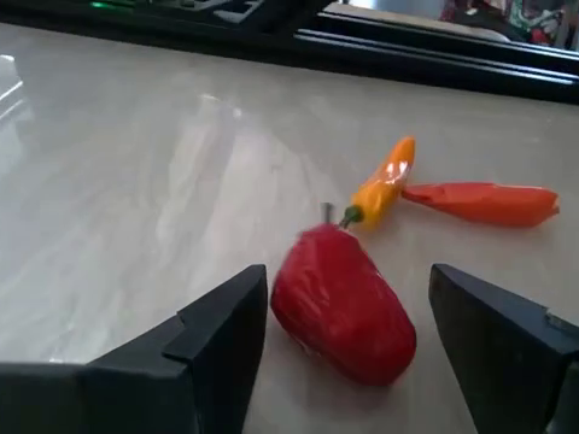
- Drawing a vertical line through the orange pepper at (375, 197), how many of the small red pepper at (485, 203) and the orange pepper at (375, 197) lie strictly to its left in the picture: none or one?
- None.
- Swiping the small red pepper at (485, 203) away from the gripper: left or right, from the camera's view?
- Right.
